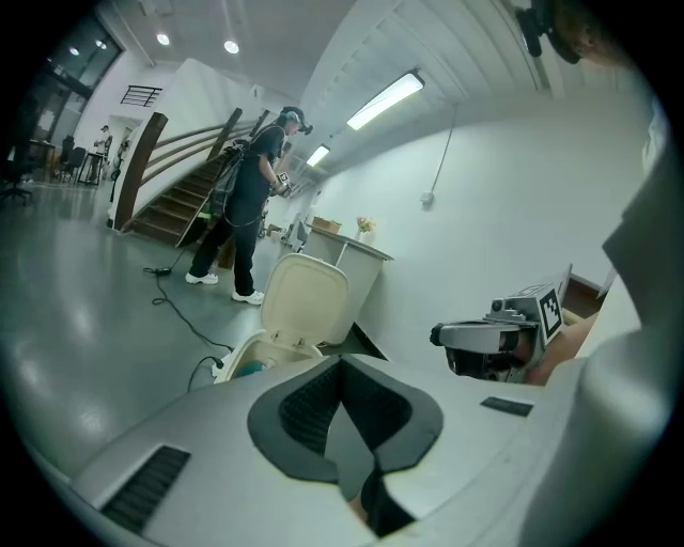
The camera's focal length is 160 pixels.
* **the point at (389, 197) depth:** 163.9 centimeters.
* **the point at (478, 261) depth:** 77.8 centimeters.
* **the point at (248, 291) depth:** 120.5 centimeters.
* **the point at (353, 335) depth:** 142.3 centimeters.
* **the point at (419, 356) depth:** 91.1 centimeters.
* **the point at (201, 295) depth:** 96.0 centimeters.
